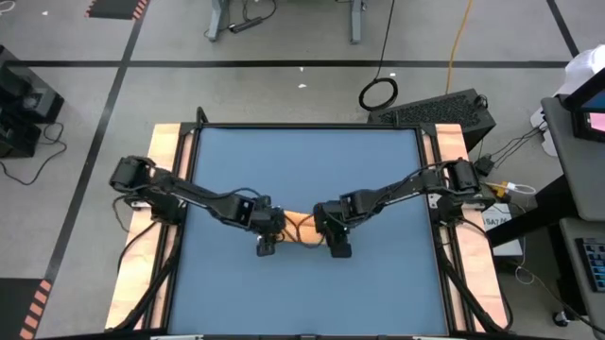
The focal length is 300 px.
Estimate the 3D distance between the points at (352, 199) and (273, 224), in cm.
21.6
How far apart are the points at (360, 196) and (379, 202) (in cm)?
5.4
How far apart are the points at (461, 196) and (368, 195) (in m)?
0.213
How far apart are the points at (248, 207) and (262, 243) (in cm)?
14.8
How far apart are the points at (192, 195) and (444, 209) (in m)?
0.708
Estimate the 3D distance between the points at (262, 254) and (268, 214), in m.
0.169
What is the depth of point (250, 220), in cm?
78.0
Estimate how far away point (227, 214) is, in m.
0.741
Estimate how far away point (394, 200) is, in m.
0.724
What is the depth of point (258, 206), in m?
0.931
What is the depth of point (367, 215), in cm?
77.6
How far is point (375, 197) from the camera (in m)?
0.760
